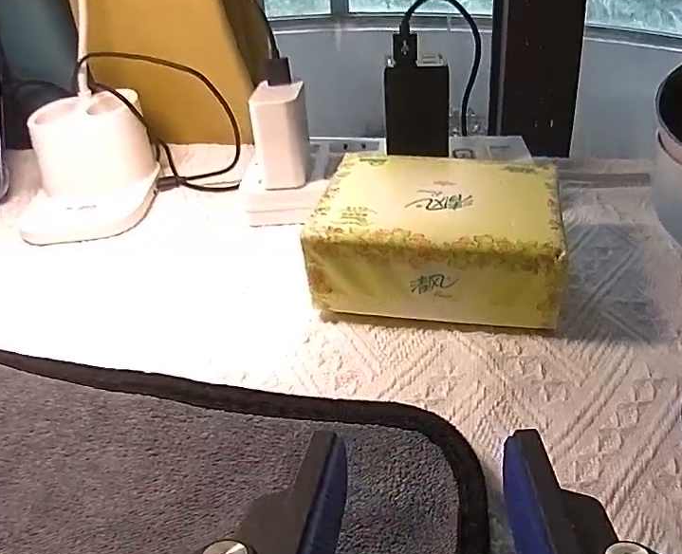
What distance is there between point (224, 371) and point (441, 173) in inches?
5.82

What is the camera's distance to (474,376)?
9.89 inches

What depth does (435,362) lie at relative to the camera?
26.2 centimetres

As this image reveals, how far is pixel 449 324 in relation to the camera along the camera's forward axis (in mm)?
280

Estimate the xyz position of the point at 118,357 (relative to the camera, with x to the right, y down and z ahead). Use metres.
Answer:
(-0.115, 0.040, 0.282)

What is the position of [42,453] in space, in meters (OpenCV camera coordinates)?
(-0.134, 0.075, 0.225)

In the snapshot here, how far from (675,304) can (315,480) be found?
25.2 centimetres

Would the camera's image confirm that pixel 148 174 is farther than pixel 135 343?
Yes

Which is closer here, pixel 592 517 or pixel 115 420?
pixel 592 517

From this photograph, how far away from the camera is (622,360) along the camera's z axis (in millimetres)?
248

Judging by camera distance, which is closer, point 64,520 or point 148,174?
point 64,520

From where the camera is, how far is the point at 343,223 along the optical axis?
10.54 inches

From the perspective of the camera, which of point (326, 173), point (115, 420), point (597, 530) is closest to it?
point (597, 530)

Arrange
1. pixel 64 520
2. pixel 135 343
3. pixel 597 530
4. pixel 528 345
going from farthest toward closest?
1. pixel 135 343
2. pixel 528 345
3. pixel 64 520
4. pixel 597 530

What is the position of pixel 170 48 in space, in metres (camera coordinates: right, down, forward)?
(-0.122, -0.156, 0.372)

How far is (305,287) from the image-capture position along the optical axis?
0.317 m

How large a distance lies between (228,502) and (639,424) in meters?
0.169

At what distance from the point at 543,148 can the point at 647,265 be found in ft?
0.705

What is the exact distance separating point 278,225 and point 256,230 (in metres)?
0.014

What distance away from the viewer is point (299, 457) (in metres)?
0.217

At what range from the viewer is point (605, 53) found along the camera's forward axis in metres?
1.727

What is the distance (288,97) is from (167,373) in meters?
0.169

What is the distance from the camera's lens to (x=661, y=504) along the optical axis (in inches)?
7.25
